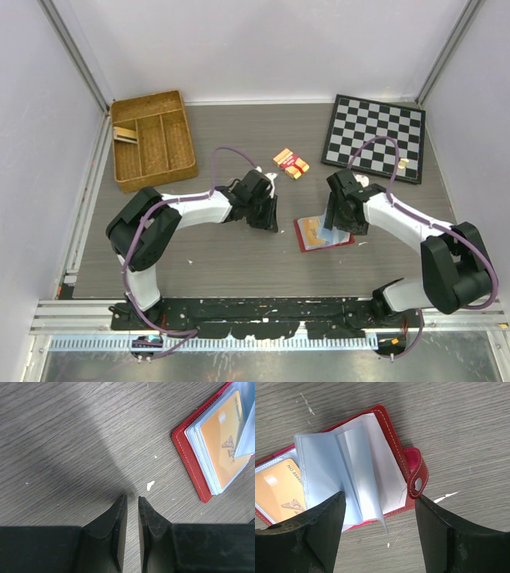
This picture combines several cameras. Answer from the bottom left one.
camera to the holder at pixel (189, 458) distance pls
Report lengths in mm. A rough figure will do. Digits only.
158
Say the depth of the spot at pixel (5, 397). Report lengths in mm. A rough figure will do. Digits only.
94
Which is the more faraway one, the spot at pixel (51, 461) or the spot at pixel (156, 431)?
spot at pixel (156, 431)
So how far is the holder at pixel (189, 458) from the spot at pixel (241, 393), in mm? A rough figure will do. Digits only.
77
